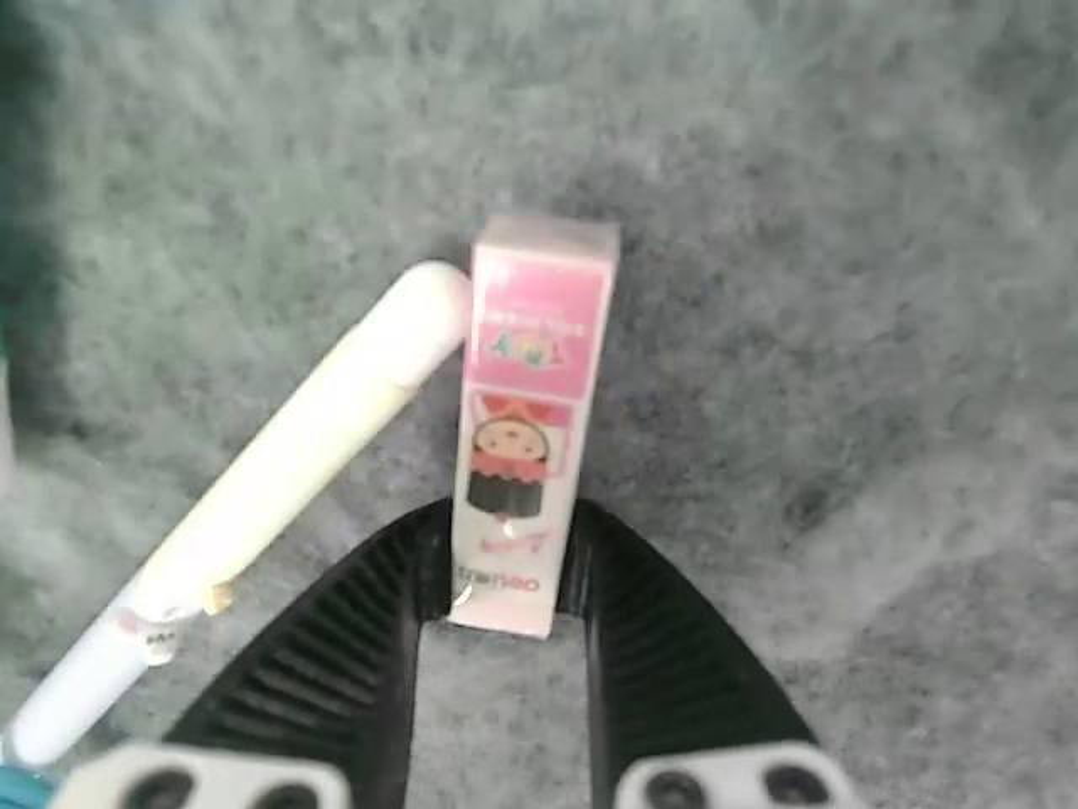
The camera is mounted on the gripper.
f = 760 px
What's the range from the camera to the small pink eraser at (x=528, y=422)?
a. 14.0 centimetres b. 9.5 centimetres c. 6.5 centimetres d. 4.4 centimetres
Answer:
b
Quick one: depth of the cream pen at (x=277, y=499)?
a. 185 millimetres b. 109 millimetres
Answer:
b
